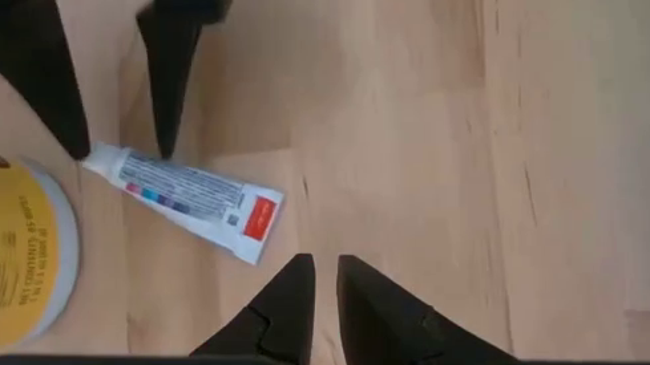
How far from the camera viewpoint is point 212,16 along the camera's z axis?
0.156 metres

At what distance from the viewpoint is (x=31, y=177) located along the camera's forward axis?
7.99 inches

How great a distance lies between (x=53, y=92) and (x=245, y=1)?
0.104 metres

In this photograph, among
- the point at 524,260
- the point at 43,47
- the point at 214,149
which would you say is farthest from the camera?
the point at 214,149

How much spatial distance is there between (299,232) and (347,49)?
9.3 centimetres

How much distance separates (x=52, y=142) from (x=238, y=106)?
10.8 centimetres

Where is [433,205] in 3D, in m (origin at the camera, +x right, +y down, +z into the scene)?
(0.050, 0.011, 0.203)

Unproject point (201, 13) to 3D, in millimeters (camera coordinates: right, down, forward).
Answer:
(-45, -61, 155)

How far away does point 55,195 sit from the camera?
21.0 centimetres

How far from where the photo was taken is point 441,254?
0.657 ft

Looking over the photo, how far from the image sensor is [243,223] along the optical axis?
8.06 inches

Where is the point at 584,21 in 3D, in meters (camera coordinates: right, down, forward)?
(0.116, -0.072, 0.205)

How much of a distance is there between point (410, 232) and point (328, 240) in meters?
0.038

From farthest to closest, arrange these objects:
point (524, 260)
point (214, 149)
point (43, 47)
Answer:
point (214, 149) → point (524, 260) → point (43, 47)

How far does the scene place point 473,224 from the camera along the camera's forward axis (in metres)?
0.200

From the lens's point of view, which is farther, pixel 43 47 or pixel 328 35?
pixel 328 35

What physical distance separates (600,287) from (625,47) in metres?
0.107

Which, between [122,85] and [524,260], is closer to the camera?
[524,260]

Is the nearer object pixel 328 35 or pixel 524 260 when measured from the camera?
pixel 524 260

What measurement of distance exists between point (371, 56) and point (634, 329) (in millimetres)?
166

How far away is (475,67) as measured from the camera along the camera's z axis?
8.18 inches

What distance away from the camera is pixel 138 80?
0.225 meters

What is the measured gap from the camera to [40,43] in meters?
0.168
